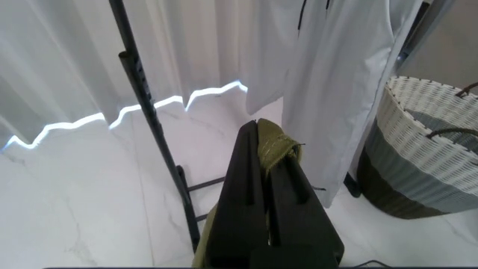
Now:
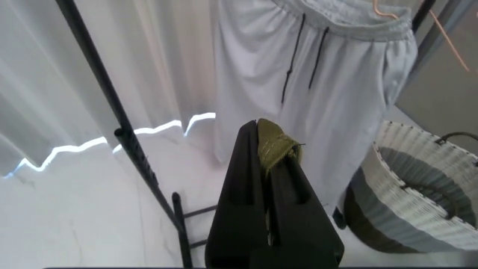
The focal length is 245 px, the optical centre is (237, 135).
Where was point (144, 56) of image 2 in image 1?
[143, 18]
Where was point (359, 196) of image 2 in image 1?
[376, 157]
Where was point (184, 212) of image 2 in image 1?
[189, 185]
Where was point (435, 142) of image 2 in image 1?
[456, 95]
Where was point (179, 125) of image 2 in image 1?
[180, 101]
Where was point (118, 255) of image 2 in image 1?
[119, 231]
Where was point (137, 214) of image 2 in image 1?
[138, 189]
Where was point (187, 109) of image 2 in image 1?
[189, 83]
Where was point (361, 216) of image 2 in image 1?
[379, 179]
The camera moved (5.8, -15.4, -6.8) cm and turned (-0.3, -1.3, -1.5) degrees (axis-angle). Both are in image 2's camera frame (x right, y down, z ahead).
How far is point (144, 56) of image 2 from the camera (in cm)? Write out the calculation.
Match in image 1: (143, 18)
Lens distortion: small
With the camera's turn undone = (143, 18) rotated by (0.3, 1.3, 1.5) degrees = (152, 15)
Shift in y = 15 − 56 = -41 px
Pixels from centre = 15 − 135 = -120 px
Depth = (focal length × move down − pixels from centre × move ahead) ÷ shift = (245 × (-15.4) − (-120) × (-6.8)) ÷ (-41) = (-3773 − 816) ÷ (-41) = -4589 ÷ (-41) = 111.9 cm
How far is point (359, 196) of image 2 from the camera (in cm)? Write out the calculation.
Match in image 1: (376, 157)
Lens distortion: small
With the camera's turn undone = (376, 157) rotated by (0.3, 1.3, 1.5) degrees = (383, 160)
Shift in y = 160 − 196 = -36 px
Pixels from centre = 160 − 135 = 25 px
Depth = (focal length × move down − pixels from centre × move ahead) ÷ shift = (245 × (-15.4) − 25 × (-6.8)) ÷ (-36) = (-3773 − (-170)) ÷ (-36) = -3603 ÷ (-36) = 100.1 cm
